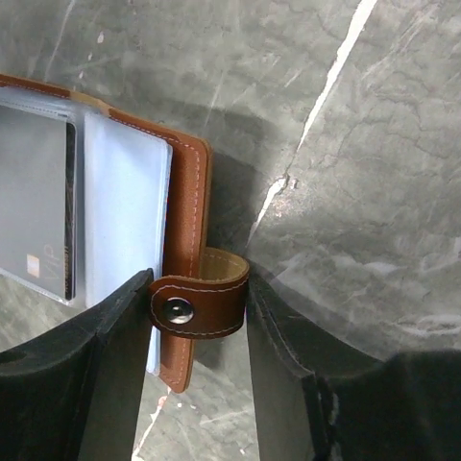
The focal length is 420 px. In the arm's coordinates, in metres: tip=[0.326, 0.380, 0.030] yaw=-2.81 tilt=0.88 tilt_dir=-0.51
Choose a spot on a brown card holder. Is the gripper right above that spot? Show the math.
Brown card holder: pixel (200, 288)
Going straight down, the gripper lands at: (198, 280)
Gap right in the image ~ 0.012 m
Gap up in the image ~ 0.005 m
Image right, in the arm's axes = (cos(yaw), sin(yaw)) = (cos(-2.81), sin(-2.81)) = (-0.946, -0.326)
Image up, in the arm's axes = (-sin(yaw), cos(yaw)) = (0.326, -0.946)
Move = gap right * image right + gap up * image up = 0.012 * (-0.946, -0.326) + 0.005 * (0.326, -0.946) = (-0.010, -0.009) m
Target = tip + move = (0.326, 0.380) + (-0.010, -0.009) = (0.316, 0.371) m
Distance to move = sqrt((-0.010)**2 + (-0.009)**2) = 0.013 m
Lined up (within 0.02 m)? 0.013 < 0.02, so yes
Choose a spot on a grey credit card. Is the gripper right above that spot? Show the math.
Grey credit card: pixel (30, 134)
Going straight down, the gripper lands at: (198, 280)
Gap right in the image ~ -0.086 m
Gap up in the image ~ 0.050 m
Image right, in the arm's axes = (cos(yaw), sin(yaw)) = (cos(-2.81), sin(-2.81)) = (-0.946, -0.326)
Image up, in the arm's axes = (-sin(yaw), cos(yaw)) = (0.326, -0.946)
Move = gap right * image right + gap up * image up = -0.086 * (-0.946, -0.326) + 0.050 * (0.326, -0.946) = (0.098, -0.019) m
Target = tip + move = (0.326, 0.380) + (0.098, -0.019) = (0.424, 0.361) m
Distance to move = sqrt(0.098**2 + (-0.019)**2) = 0.100 m
Lined up (within 0.02 m)? 0.100 >= 0.02, so no
